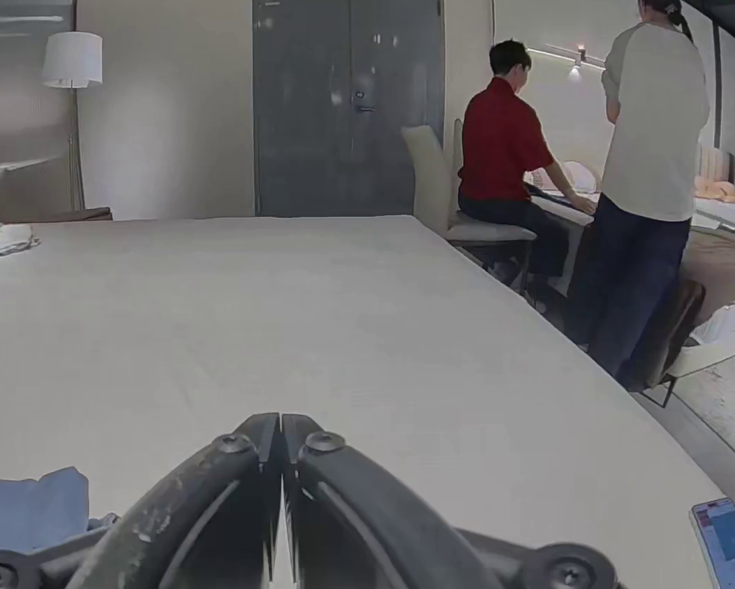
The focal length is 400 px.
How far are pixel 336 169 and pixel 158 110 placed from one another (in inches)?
54.11

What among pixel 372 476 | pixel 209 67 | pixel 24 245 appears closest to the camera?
pixel 372 476

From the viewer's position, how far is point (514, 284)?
1.897m

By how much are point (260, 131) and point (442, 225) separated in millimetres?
1696

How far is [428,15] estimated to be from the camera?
97.41 inches

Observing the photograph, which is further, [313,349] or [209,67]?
[209,67]

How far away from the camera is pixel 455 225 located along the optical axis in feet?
5.216

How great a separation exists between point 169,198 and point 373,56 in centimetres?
182.8

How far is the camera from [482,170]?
1.678 meters

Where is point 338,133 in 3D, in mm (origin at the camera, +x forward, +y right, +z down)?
(2697, -178, -1150)

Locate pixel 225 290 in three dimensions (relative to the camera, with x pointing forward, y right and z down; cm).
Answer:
(72.5, -27.1, -0.6)

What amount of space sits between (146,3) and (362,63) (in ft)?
5.398

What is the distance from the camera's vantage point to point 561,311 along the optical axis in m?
1.865

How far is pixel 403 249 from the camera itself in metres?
1.053

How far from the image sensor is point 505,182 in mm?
1662

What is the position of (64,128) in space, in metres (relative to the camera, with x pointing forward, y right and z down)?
(1.987, -2.036, -1.127)

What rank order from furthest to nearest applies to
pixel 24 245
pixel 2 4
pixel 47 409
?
pixel 2 4 → pixel 24 245 → pixel 47 409

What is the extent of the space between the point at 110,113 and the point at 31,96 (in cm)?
67.0

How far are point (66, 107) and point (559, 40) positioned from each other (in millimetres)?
3950

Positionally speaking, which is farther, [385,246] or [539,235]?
[539,235]

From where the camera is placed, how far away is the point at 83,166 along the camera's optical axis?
226.7cm

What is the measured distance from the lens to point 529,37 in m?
2.663

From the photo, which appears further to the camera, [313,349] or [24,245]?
[24,245]
